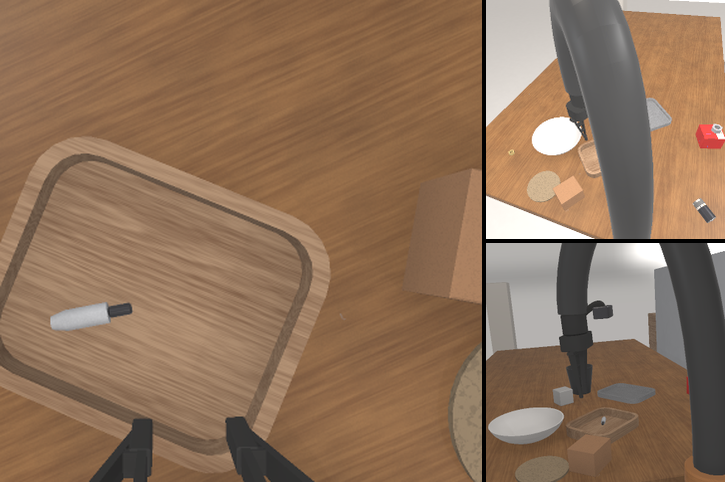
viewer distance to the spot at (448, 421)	25.6 centimeters.
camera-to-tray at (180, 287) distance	23.8 centimeters.
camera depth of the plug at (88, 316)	22.2 centimeters.
